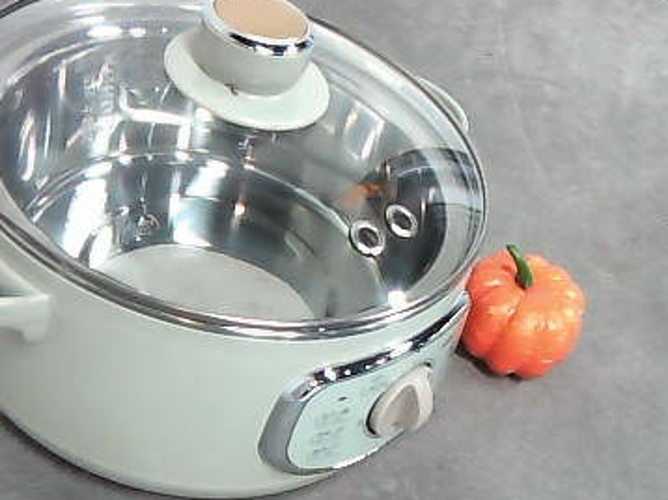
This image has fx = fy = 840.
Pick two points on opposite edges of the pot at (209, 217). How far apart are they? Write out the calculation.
Real size ≈ 21.7 cm
Edge pixels: (84, 468), (297, 9)
Apparent size = sqrt((297 - 84)^2 + (468 - 9)^2) = 506 px
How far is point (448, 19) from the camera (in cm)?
82.5
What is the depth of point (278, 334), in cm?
31.6
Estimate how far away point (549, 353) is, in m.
0.507
